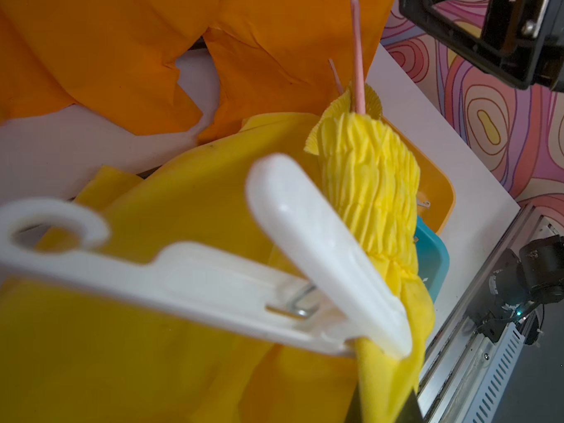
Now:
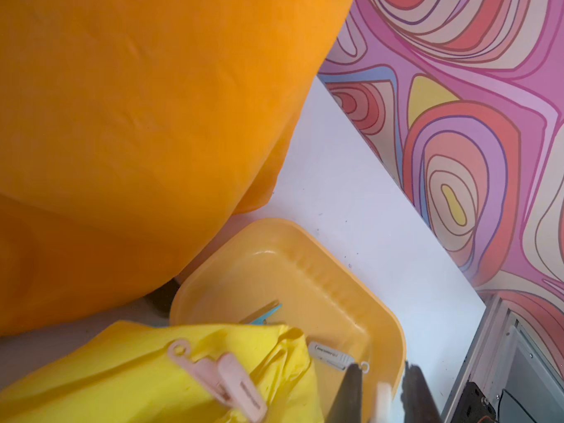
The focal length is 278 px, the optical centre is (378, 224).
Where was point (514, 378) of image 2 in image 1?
hidden
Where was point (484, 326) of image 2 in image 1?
[519, 220]
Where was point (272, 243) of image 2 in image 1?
hidden
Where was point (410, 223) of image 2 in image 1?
[453, 141]
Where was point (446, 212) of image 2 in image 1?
[483, 135]
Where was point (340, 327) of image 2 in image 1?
hidden
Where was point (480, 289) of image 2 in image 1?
[517, 200]
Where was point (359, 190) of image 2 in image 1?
[412, 114]
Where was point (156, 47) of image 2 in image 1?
out of view
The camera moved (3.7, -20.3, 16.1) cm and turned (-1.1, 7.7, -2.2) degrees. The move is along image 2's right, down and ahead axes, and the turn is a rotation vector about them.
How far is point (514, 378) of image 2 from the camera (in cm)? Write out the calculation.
Match in image 1: hidden, so can't triangulate
Depth: about 53.9 cm
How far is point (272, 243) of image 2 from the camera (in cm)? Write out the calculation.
Match in image 1: hidden, so can't triangulate
Depth: about 36.5 cm
